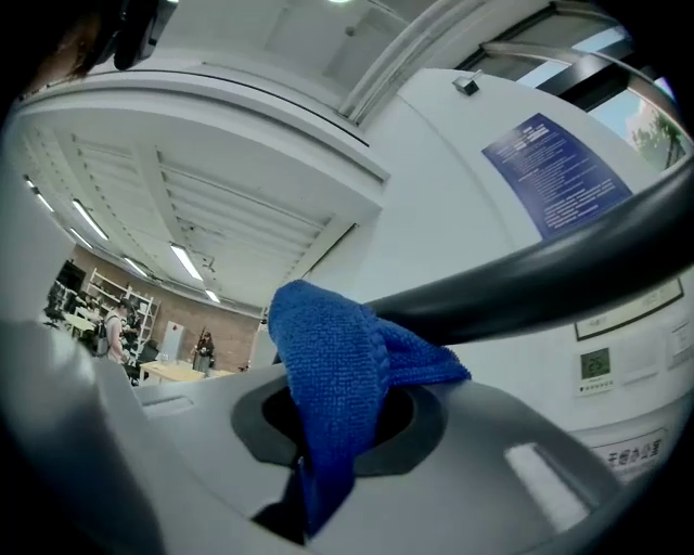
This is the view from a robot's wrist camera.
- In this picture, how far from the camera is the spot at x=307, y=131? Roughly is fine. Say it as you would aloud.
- Eight hundred four millimetres
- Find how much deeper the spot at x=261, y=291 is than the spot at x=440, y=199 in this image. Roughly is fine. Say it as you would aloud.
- Three thousand one hundred fifty-seven millimetres
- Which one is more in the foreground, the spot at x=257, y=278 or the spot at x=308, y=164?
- The spot at x=308, y=164
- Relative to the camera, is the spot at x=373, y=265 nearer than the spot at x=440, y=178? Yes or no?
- No
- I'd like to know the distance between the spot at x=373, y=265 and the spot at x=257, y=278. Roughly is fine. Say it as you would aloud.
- Two thousand eight hundred twenty-four millimetres
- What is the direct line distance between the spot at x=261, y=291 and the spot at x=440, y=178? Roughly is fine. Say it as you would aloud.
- Four thousand eighty-seven millimetres
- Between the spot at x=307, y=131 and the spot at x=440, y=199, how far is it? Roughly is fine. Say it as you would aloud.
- Eight hundred eighty millimetres
